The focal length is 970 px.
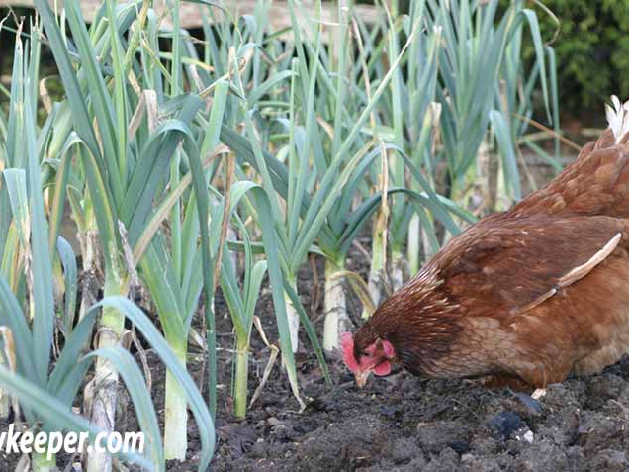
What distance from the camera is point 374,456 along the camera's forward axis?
2235mm

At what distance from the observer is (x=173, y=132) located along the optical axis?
5.93ft

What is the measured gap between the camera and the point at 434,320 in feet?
8.57

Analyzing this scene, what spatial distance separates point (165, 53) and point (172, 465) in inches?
42.9

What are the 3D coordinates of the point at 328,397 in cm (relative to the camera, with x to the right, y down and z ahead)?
(4, 44, 264)

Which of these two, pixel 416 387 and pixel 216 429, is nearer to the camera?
pixel 216 429

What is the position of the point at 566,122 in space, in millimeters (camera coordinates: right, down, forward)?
(1748, -790, 6765)

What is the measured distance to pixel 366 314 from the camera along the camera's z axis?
3.23 meters

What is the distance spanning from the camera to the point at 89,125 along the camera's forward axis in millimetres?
1763

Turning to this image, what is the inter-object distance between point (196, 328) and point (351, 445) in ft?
3.67

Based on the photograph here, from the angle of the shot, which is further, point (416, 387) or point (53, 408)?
point (416, 387)

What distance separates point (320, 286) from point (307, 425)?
1.12 m

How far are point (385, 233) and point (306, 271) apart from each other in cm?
135

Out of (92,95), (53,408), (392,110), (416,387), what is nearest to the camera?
(53,408)

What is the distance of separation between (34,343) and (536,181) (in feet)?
13.5

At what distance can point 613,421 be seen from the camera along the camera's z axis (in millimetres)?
2293

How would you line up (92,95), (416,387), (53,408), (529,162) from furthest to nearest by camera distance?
(529,162) → (416,387) → (92,95) → (53,408)

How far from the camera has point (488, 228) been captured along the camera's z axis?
2.75 m

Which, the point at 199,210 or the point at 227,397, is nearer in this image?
the point at 199,210

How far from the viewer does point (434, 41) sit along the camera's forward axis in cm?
317

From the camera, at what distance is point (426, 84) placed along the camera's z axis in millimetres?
3252

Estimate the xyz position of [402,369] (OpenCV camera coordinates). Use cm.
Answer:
(27, 41, 299)

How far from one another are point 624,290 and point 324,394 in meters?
0.88
